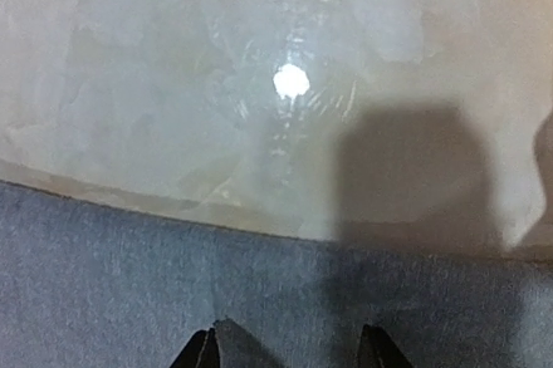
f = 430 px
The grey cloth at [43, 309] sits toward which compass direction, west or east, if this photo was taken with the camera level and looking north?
west
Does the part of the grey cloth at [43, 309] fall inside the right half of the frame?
no
